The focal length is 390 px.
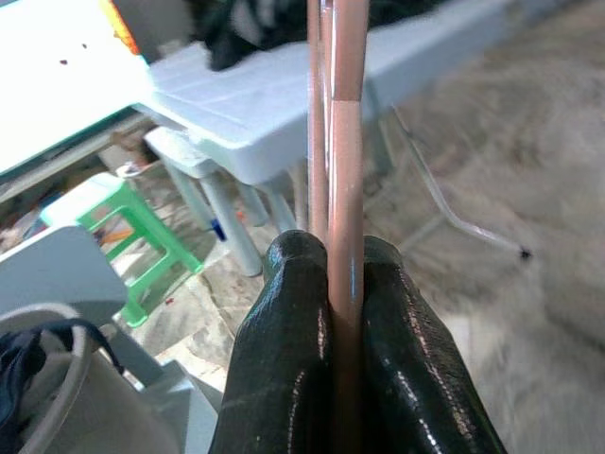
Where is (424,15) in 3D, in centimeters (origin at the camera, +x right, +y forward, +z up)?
(16.2, 52.1, 28.8)

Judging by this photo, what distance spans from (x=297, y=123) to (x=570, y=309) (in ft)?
2.822

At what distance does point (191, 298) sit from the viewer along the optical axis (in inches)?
50.89

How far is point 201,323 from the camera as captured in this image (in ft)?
3.937

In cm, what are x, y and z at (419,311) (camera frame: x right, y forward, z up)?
(1.9, 6.4, -1.4)

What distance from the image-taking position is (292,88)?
44.8 centimetres

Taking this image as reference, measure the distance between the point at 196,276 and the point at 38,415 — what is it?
0.966 meters

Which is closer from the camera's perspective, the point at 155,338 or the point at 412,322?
the point at 412,322

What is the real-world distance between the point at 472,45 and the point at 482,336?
68.0 centimetres

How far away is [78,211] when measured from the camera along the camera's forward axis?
1.152m

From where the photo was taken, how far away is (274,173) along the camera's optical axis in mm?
382

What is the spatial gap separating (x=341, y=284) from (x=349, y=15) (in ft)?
0.167

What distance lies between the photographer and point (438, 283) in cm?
104.3

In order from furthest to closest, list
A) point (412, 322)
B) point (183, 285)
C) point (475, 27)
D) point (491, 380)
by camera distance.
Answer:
1. point (183, 285)
2. point (491, 380)
3. point (475, 27)
4. point (412, 322)

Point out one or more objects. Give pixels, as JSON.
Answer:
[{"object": "pink hanger", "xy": [344, 142]}]

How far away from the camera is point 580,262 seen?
96.5 cm

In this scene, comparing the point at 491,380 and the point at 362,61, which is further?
the point at 491,380

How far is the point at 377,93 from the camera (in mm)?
417
